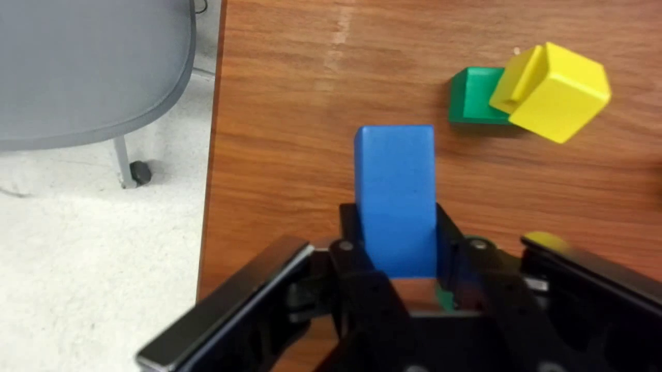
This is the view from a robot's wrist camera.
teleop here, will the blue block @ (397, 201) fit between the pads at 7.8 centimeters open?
Yep

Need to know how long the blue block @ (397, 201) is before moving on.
About 6.3 centimeters

